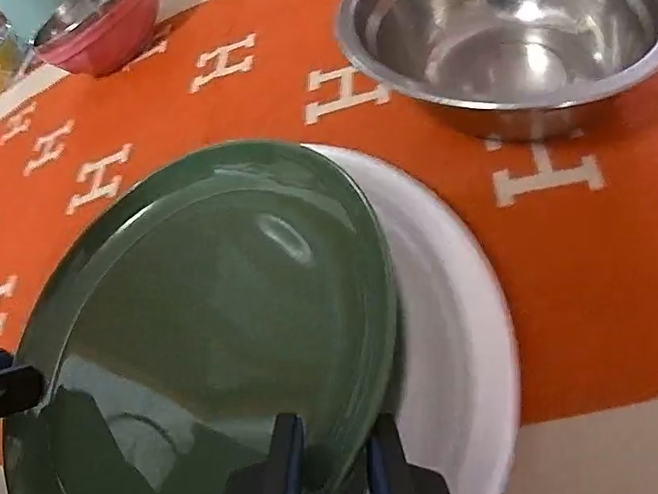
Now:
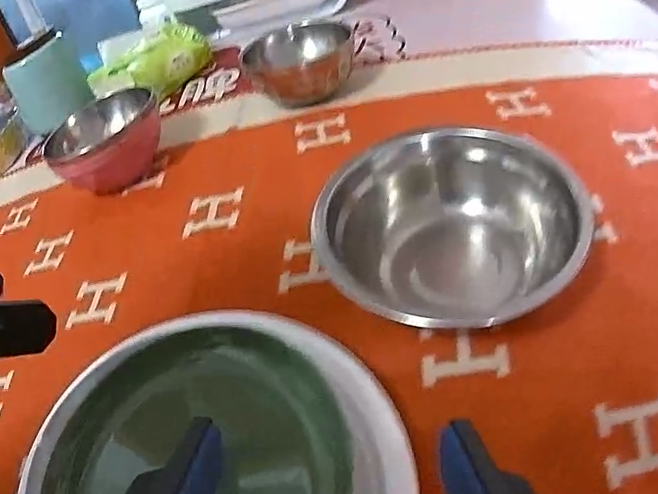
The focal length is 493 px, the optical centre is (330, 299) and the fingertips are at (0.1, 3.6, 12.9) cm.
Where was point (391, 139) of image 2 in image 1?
out of view
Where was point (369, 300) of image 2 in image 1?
[417, 90]
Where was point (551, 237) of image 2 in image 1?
[622, 31]
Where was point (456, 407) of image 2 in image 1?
[545, 228]
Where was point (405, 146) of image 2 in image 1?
out of view
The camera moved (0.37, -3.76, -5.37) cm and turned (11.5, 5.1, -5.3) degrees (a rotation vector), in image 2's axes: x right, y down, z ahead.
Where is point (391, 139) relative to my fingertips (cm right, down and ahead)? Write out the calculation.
Match in image 1: out of view, so can't triangulate
Depth ≈ 29.9 cm
Right of the camera ≈ 3.9 cm
Down from the camera ≈ -10.1 cm
From the fingertips = (right, down, depth) - fingertips = (3.9, -10.1, 29.9) - (0.1, 3.6, 12.9) = (3.8, -13.7, 17.0) cm
Between the fingers? no
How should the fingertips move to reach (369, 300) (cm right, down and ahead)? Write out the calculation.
Match in image 1: (417, 90)
Lens distortion: too large to triangulate
Depth ≈ 22.6 cm
Right of the camera = (x - centre x) × depth / focal length = (369 - 330) × 22.6 / 493 = 1.8 cm
Down from the camera = (y - centre y) × depth / focal length = (300 - 299) × 22.6 / 493 = 0.0 cm
From the fingertips = (right, down, depth) - fingertips = (1.8, 0.0, 22.6) - (0.1, 3.6, 12.9) = (1.7, -3.6, 9.7) cm
Between the fingers? no
